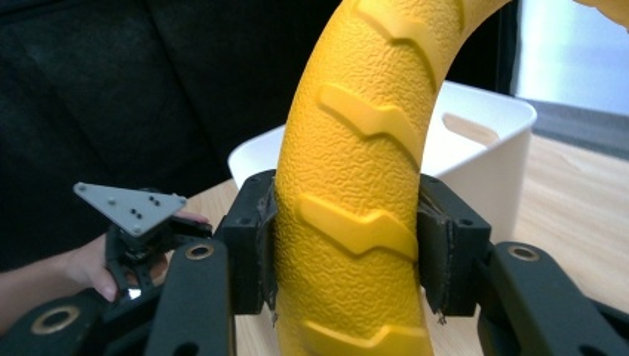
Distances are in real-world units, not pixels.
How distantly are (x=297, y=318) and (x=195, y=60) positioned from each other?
125.7cm

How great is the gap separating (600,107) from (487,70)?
1.875ft

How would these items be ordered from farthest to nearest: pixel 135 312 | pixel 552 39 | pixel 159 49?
pixel 552 39, pixel 159 49, pixel 135 312

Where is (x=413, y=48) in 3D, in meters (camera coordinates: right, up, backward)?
(0.024, 0.031, -0.076)

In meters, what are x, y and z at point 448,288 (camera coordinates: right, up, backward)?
(0.032, -0.026, -0.075)

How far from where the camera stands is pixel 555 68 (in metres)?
1.481

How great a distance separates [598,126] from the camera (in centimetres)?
137.4

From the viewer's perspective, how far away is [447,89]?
1.172ft

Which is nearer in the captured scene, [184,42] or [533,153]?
[533,153]

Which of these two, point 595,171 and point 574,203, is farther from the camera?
point 595,171

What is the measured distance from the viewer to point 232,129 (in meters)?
1.333

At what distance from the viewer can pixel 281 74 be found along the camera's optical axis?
1.332 metres

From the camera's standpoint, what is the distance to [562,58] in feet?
4.705

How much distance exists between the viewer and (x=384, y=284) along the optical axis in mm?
75

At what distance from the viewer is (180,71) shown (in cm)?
115.8

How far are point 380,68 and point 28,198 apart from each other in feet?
4.656

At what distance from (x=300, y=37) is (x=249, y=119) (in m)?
0.390
